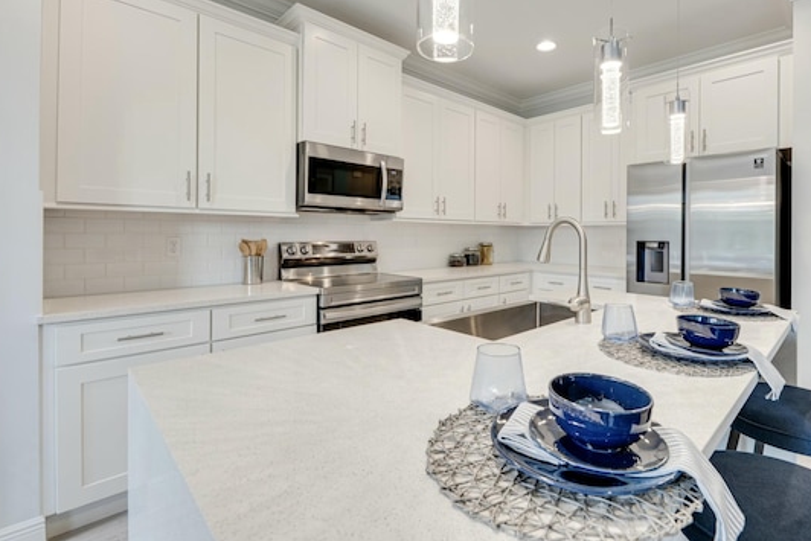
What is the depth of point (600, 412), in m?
0.60
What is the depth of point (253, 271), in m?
2.66
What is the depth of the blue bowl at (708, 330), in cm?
122.9
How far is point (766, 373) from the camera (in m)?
1.08
